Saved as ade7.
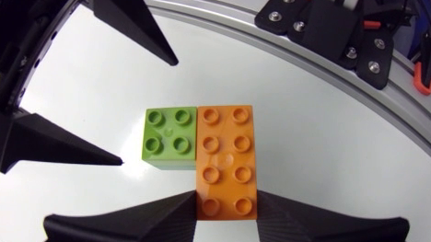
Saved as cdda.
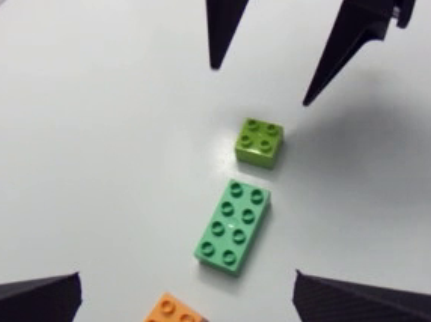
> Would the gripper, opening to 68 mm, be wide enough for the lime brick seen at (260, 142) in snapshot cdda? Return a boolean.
True
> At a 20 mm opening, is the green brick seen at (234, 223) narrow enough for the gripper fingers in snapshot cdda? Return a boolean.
False
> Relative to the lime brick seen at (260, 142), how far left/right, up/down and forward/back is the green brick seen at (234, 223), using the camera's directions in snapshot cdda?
24 mm left / 60 mm down / 23 mm back
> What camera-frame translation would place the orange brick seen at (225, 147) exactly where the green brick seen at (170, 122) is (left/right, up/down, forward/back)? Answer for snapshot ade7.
32 mm left / 14 mm up / 6 mm forward
